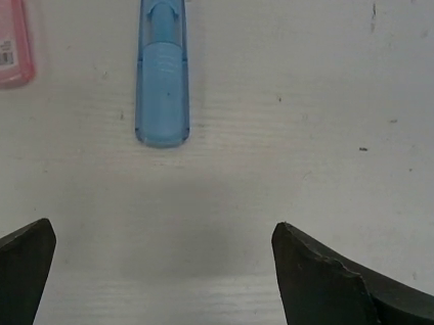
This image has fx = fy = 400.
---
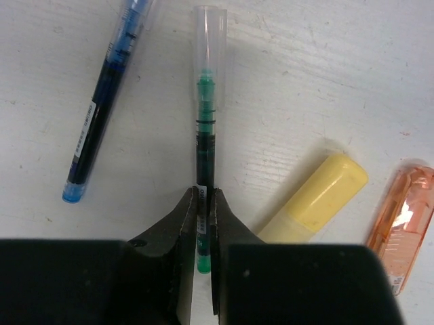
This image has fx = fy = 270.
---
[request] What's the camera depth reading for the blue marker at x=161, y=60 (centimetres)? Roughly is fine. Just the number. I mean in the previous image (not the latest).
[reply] 19
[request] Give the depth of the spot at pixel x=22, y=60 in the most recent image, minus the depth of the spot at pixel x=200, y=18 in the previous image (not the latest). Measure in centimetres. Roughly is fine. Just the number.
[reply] -9
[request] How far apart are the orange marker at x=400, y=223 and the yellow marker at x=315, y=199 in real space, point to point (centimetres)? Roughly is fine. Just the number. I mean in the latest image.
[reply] 6
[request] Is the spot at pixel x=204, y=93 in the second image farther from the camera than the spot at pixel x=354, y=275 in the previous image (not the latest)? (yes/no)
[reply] Yes
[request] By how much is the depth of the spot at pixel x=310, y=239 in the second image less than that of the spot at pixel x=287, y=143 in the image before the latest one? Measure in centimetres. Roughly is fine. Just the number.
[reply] 5
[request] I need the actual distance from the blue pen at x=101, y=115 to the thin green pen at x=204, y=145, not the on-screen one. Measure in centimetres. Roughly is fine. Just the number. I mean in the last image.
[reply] 5
